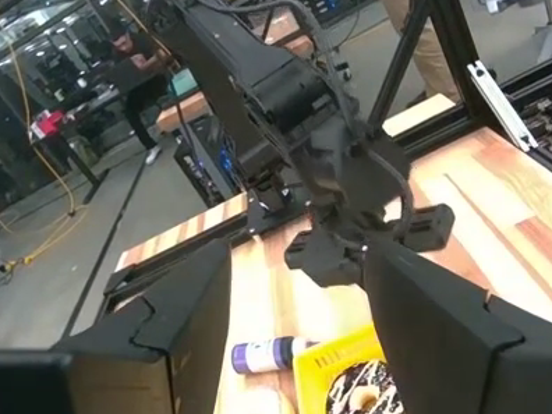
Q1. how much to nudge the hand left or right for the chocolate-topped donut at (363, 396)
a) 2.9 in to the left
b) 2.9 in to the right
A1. b

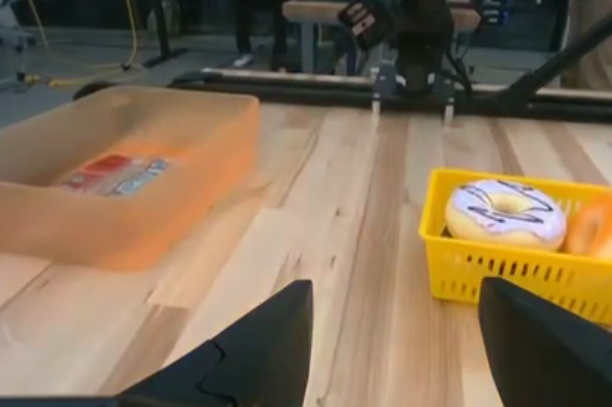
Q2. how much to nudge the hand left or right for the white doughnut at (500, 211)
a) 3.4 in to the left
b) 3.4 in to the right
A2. b

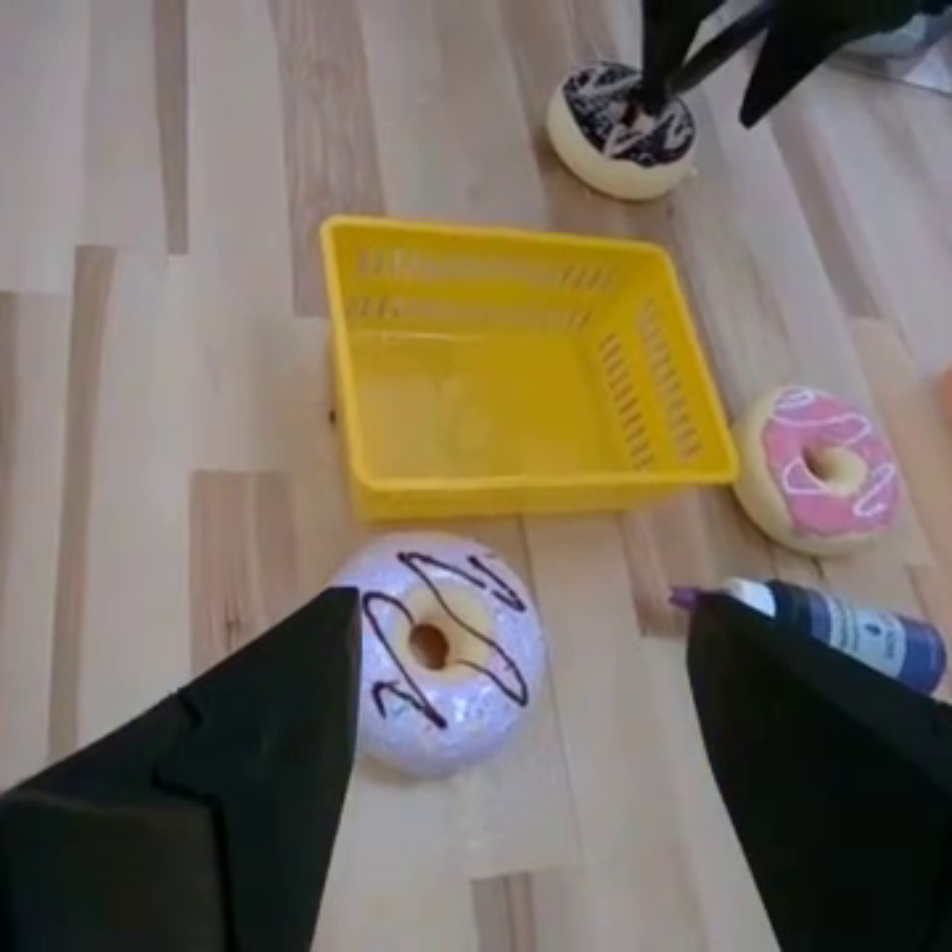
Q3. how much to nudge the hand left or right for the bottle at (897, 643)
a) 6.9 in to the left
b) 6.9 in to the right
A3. b

